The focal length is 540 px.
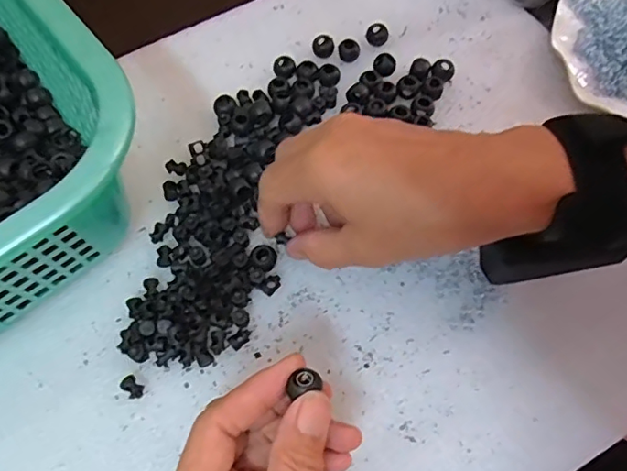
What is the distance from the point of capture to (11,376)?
30.0cm

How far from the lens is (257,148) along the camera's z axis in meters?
0.350

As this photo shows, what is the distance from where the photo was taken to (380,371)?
294mm

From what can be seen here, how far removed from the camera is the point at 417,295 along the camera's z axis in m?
0.312

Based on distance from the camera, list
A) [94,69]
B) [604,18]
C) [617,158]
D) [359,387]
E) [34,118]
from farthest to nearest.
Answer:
[604,18], [34,118], [359,387], [94,69], [617,158]

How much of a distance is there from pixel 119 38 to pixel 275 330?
374 millimetres

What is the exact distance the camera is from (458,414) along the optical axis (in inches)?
11.15

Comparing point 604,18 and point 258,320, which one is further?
point 604,18

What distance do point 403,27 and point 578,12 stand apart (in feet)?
0.411

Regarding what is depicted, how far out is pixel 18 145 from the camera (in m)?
0.331

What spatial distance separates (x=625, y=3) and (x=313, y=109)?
0.249 meters

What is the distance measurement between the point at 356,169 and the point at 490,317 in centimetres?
12.3

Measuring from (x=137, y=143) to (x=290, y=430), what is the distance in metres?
0.228

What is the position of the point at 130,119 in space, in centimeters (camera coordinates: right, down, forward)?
(-8.3, -5.2, 24.6)

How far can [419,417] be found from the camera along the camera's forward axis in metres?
0.283

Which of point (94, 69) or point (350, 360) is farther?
point (350, 360)

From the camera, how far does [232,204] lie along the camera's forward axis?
1.096ft

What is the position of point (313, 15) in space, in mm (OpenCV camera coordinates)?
(0, -169, 417)

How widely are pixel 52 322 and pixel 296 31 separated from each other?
26.2cm

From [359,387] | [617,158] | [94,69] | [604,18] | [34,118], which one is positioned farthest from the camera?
[604,18]

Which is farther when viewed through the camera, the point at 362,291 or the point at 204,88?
the point at 204,88

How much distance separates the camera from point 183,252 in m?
0.323

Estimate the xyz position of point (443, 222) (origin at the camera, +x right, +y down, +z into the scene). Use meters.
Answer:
(0.056, -0.006, 0.236)
